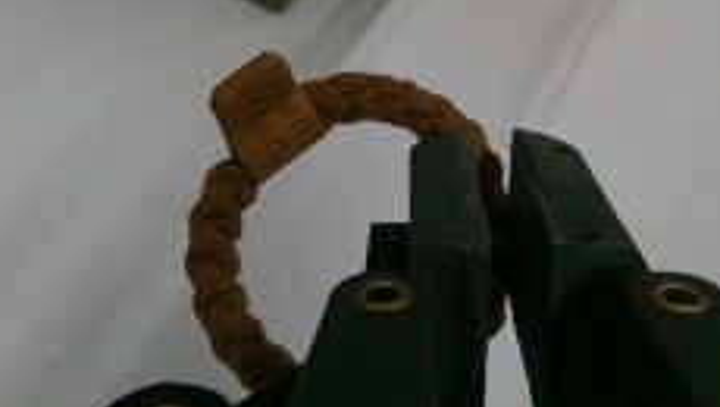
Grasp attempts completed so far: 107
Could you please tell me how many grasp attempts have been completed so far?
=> 107 grasp attempts
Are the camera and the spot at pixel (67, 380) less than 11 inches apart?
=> yes
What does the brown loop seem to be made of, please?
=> It seems to be made of braided cord or rope.
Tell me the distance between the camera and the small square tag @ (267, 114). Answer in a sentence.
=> The camera is separated from the small square tag @ (267, 114) by 3.6 inches.
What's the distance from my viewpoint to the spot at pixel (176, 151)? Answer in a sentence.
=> The distance from the camera to the spot at pixel (176, 151) is 8.7 inches.
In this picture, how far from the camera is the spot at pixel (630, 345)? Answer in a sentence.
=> The distance between the lens and the spot at pixel (630, 345) is 2.7 inches.
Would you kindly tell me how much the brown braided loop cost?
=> I'm sorry, but I can't tell its price from the photo.
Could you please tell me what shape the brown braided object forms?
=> It forms a round loop, like a ring.
